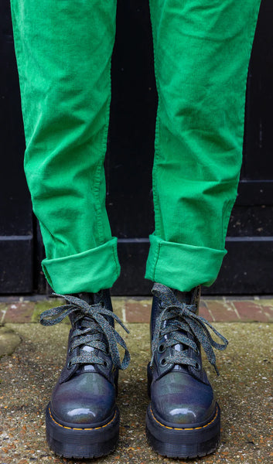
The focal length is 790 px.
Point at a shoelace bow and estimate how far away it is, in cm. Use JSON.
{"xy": [184, 324], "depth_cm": 128.7}
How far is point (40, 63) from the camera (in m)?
1.19
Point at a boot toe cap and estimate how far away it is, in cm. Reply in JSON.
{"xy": [83, 400], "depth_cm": 118.8}
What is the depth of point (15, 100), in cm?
172.5
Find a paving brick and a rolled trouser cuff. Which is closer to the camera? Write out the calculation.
Paving brick: pixel (250, 311), depth ≈ 176.2 cm
Rolled trouser cuff: pixel (182, 264), depth ≈ 126.9 cm
Compare the depths: 126.9 < 176.2
Answer: rolled trouser cuff
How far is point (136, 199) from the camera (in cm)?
179.8
